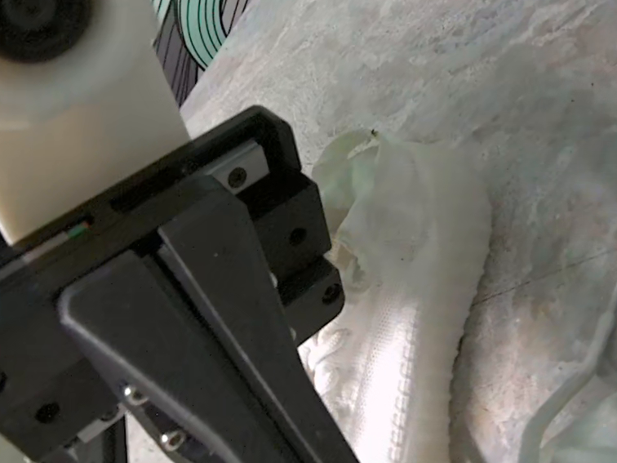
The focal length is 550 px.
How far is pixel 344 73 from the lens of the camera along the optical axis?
0.409 m

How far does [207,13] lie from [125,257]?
1.999 feet

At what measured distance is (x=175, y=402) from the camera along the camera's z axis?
0.372 feet

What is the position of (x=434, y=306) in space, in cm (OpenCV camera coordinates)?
(5.2, 2.9, 22.2)

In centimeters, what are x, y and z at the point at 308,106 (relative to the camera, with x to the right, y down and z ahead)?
(0.1, -8.9, 43.0)

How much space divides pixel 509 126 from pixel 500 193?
0.035m

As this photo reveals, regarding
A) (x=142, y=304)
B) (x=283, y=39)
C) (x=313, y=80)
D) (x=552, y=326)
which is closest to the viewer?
(x=142, y=304)

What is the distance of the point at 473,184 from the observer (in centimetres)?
24.4

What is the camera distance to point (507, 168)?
0.846 ft

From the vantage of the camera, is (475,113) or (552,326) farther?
(475,113)

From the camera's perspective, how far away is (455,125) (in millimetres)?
297

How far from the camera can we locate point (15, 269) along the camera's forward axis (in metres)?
0.132

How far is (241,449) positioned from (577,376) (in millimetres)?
130

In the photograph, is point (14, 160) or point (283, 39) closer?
point (14, 160)

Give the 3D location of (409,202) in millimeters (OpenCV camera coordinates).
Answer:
(43, -11, 227)

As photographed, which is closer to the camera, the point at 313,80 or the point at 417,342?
the point at 417,342

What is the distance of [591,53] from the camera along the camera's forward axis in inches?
9.79

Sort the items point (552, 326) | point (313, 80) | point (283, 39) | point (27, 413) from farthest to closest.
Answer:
1. point (283, 39)
2. point (313, 80)
3. point (552, 326)
4. point (27, 413)

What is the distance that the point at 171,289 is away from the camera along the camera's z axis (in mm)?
125

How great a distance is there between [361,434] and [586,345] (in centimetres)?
9.1

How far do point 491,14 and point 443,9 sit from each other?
0.146 feet

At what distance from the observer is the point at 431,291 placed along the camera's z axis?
221 millimetres
